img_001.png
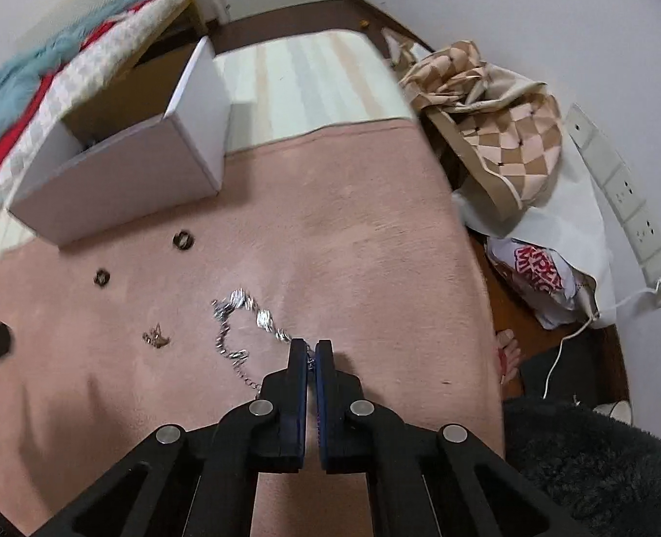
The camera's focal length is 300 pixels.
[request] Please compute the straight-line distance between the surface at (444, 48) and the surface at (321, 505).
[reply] 76.8 centimeters
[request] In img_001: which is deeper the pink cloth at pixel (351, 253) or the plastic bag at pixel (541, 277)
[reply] the plastic bag
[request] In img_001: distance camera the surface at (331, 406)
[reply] 8.3 centimeters
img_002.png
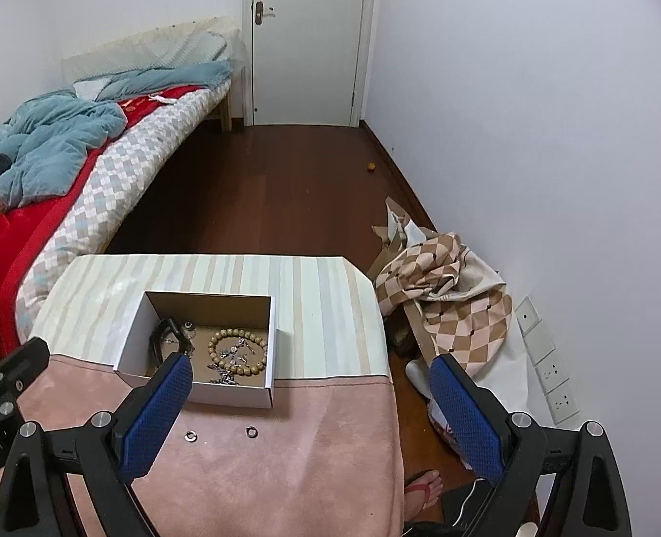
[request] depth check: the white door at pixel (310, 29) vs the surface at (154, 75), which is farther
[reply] the white door at pixel (310, 29)
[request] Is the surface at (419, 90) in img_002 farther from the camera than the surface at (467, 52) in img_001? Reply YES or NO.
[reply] YES
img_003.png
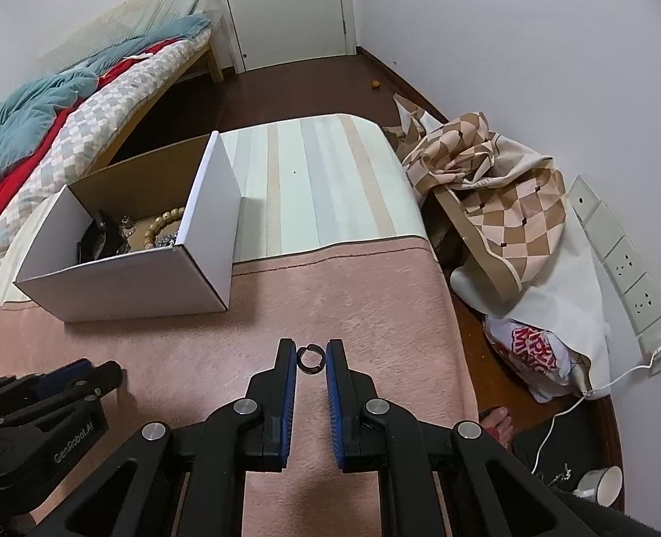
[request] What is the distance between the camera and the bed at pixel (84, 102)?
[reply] 57.2 centimeters
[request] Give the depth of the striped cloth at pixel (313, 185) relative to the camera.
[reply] 25.7 centimeters
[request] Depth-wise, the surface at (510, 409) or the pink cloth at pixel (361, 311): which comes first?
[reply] the pink cloth at pixel (361, 311)
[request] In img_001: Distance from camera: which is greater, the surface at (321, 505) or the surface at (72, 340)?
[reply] the surface at (72, 340)
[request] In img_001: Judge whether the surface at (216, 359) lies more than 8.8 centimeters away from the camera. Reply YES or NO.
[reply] YES
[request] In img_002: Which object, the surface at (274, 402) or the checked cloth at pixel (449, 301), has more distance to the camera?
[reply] the checked cloth at pixel (449, 301)
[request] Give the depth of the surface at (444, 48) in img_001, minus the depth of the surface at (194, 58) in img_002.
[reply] -103.3 centimeters
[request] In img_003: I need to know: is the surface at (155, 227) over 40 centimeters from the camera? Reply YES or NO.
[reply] NO
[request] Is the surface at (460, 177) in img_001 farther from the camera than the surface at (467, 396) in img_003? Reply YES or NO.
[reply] YES
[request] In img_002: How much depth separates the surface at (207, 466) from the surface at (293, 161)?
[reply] 146.9 centimeters
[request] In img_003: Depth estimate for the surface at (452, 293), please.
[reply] 67.4 centimeters
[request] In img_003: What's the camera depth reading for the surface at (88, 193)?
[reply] 21.6 centimeters
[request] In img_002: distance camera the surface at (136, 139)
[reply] 78.1 centimeters
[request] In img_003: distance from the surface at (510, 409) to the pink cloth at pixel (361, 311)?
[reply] 55.0 centimeters
